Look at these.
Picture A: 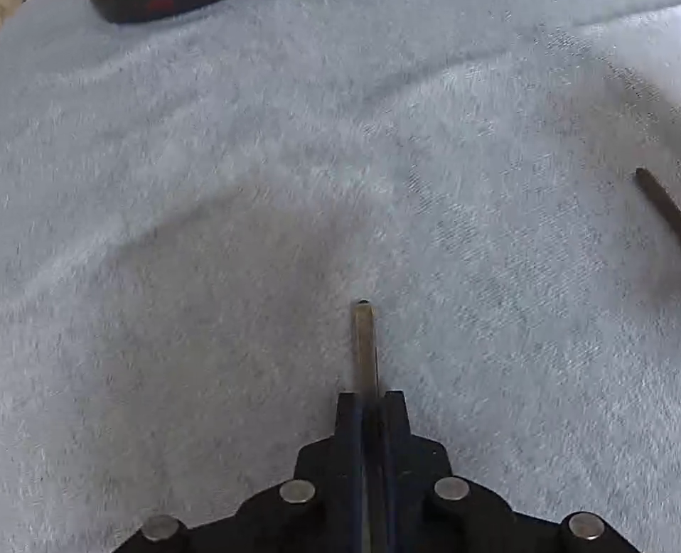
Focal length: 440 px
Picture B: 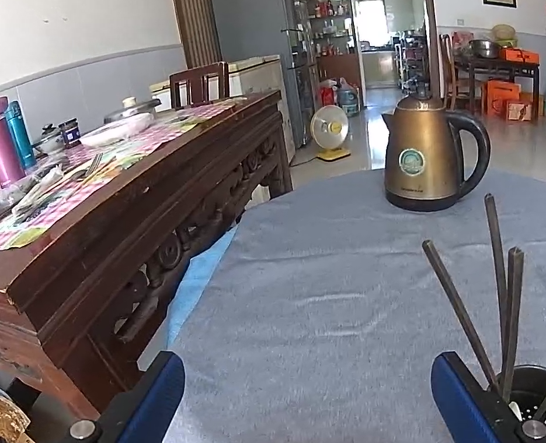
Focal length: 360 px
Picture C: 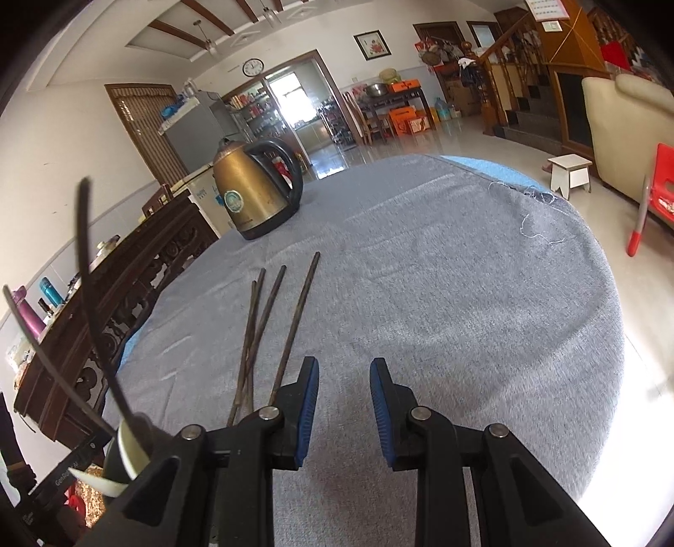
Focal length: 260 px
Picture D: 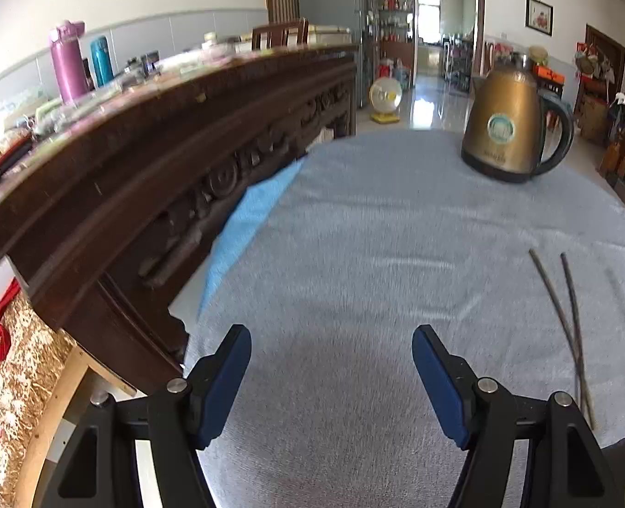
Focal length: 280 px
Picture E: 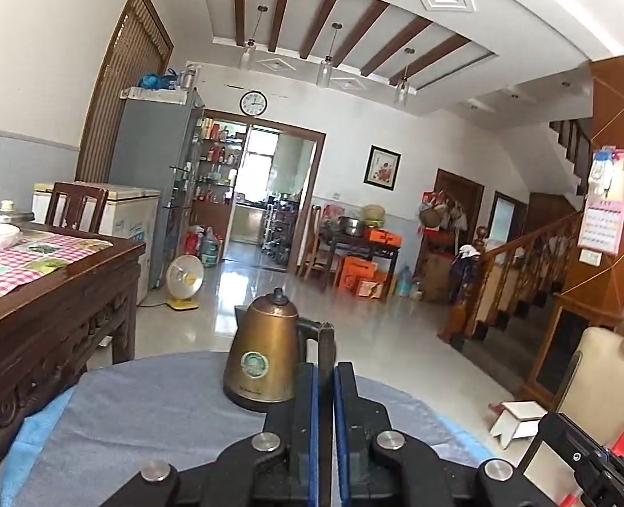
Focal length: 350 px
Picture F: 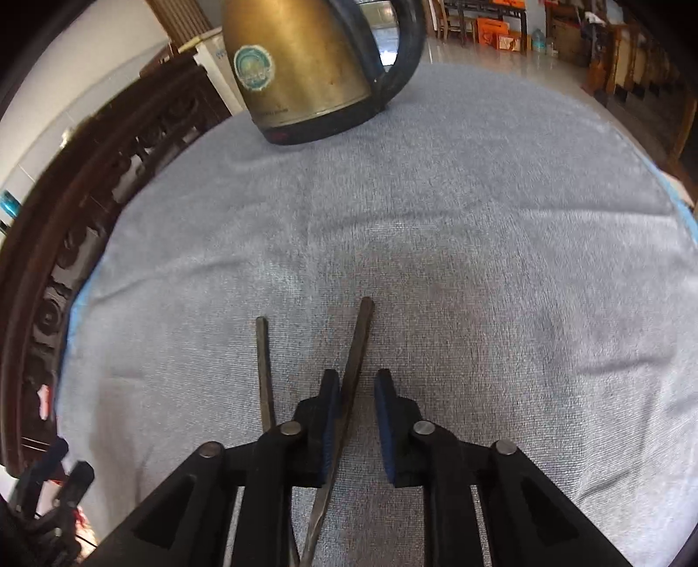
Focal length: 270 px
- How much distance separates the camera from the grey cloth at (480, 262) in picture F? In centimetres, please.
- The grey cloth at (480, 262) in picture F appears at a camera distance of 14 cm.
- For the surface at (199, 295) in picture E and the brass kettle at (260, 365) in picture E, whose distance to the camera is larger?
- Of the two, the surface at (199, 295) in picture E and the brass kettle at (260, 365) in picture E, the farther is the surface at (199, 295) in picture E.
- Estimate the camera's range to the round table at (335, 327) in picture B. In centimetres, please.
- The round table at (335, 327) in picture B sits 43 cm from the camera.
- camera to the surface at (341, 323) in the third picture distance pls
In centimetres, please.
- The surface at (341, 323) in the third picture sits 25 cm from the camera.
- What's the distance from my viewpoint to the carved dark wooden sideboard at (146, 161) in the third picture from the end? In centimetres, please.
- The carved dark wooden sideboard at (146, 161) in the third picture from the end sits 23 cm from the camera.
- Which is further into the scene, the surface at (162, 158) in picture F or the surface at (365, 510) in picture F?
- Comparing how far the surface at (162, 158) in picture F and the surface at (365, 510) in picture F are from the camera, the farther is the surface at (162, 158) in picture F.
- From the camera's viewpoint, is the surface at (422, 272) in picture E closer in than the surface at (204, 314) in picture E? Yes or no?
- no
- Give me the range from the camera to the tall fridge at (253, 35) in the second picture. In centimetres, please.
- Measured from the camera, the tall fridge at (253, 35) in the second picture is 282 cm away.
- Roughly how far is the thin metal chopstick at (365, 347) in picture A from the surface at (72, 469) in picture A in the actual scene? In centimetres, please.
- Straight-line distance, the thin metal chopstick at (365, 347) in picture A to the surface at (72, 469) in picture A: 12 cm.
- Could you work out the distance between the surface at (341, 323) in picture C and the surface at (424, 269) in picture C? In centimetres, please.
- A string stretched from the surface at (341, 323) in picture C to the surface at (424, 269) in picture C would measure 10 cm.
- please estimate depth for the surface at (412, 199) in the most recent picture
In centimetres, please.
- Judging by eye, the surface at (412, 199) in the most recent picture is 17 cm from the camera.
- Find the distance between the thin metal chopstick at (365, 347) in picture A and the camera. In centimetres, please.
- Relative to the camera, the thin metal chopstick at (365, 347) in picture A sits at a depth of 14 cm.
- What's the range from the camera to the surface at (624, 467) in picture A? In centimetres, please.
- Looking through the camera, the surface at (624, 467) in picture A is about 12 cm away.
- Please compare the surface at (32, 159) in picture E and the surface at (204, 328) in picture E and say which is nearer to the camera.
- Weighing the surface at (32, 159) in picture E against the surface at (204, 328) in picture E for camera distance, the nearer is the surface at (32, 159) in picture E.
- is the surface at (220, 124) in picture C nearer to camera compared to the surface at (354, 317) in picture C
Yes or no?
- no
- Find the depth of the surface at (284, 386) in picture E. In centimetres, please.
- Looking through the camera, the surface at (284, 386) in picture E is about 64 cm away.
